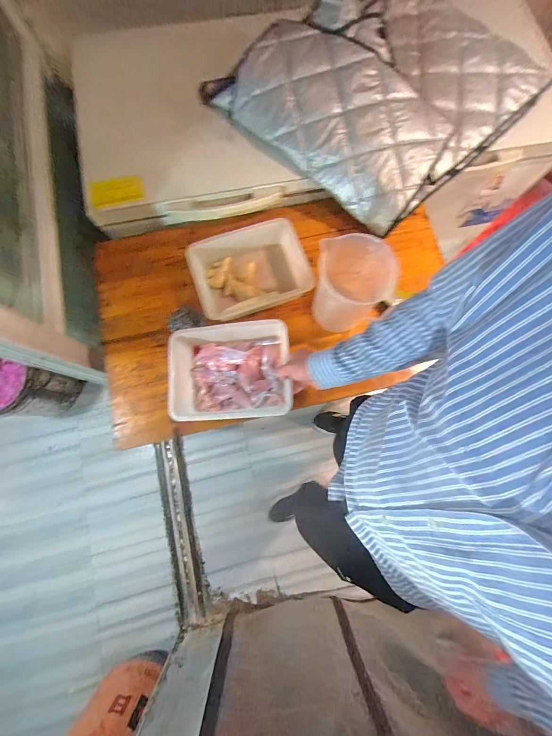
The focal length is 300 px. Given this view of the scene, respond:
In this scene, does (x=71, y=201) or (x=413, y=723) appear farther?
(x=71, y=201)

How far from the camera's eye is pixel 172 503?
1.401 meters

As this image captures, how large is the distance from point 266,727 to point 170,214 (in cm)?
142.3

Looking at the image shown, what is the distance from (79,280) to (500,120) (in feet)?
4.452

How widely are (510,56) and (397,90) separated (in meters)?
0.415

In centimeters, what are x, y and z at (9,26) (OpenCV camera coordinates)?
(-76.4, -97.7, 85.1)

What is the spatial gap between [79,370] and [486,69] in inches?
55.28

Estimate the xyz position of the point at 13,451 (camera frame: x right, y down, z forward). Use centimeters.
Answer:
(-125.8, 40.0, 142.7)

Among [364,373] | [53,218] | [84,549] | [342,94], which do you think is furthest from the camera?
[84,549]

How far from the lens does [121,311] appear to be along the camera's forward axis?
0.792m

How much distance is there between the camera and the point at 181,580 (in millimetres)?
1327

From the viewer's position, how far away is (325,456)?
1.427 meters

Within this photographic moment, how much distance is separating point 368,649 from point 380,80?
1.665 metres

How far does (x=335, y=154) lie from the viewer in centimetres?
75.3

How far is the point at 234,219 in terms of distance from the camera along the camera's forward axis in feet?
2.745

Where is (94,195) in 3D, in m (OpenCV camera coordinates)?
(-0.464, -0.440, 0.759)

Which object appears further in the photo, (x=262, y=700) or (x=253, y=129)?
(x=262, y=700)

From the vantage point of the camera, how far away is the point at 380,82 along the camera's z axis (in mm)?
716

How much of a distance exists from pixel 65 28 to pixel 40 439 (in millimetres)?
1549

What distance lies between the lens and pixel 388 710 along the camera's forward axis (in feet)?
2.628

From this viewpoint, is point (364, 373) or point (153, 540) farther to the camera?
point (153, 540)

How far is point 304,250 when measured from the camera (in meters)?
0.829

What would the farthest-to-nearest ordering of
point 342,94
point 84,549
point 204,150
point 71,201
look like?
point 84,549 → point 71,201 → point 204,150 → point 342,94
